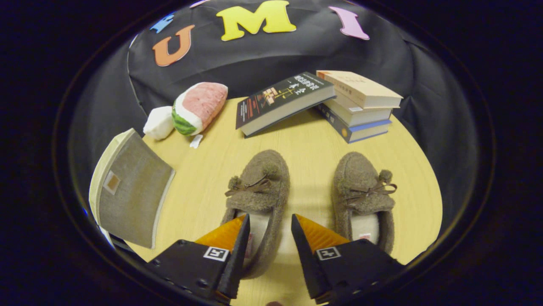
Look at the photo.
What distance separates the spot at (221, 163) from the camera (mm)? 295
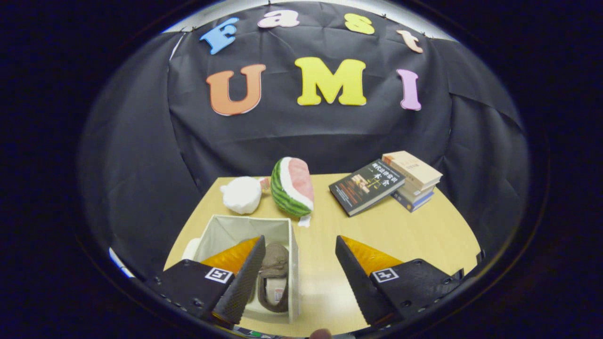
What distance separates the spot at (236, 228) from the camera (mm)? 322
